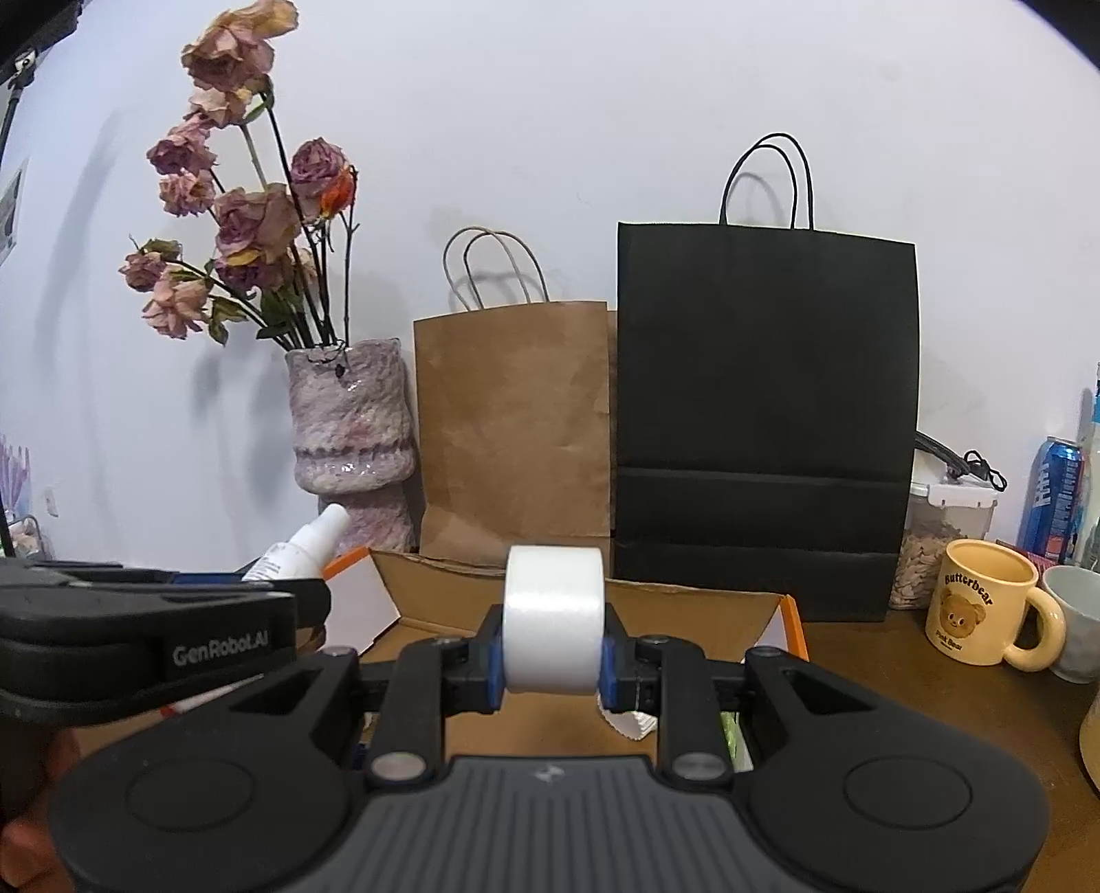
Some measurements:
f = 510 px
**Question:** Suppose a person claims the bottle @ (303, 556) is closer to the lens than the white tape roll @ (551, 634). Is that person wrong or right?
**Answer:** wrong

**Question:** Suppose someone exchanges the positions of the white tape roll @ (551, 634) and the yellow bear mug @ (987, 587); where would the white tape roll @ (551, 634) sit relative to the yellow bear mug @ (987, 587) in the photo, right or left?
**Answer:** right

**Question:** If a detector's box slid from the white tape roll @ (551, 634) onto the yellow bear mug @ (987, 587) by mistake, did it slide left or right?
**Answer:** right

